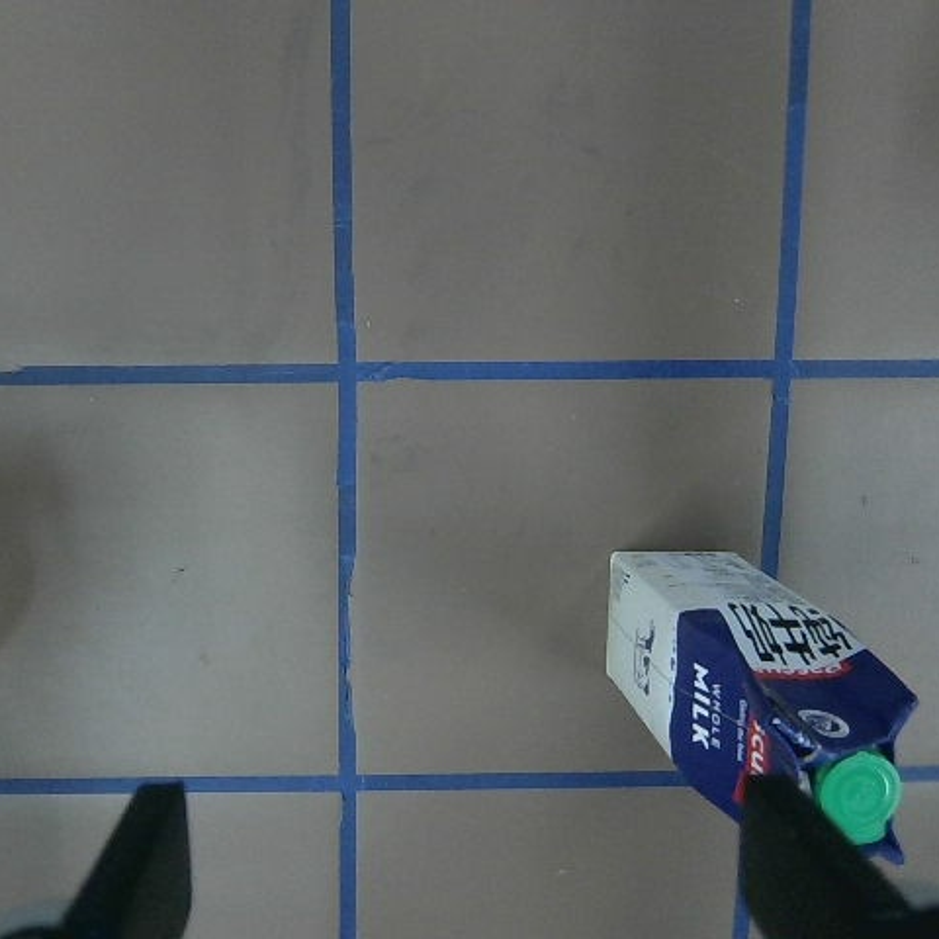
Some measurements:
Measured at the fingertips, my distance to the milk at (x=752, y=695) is 9.0 in.
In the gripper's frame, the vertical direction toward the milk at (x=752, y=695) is down.
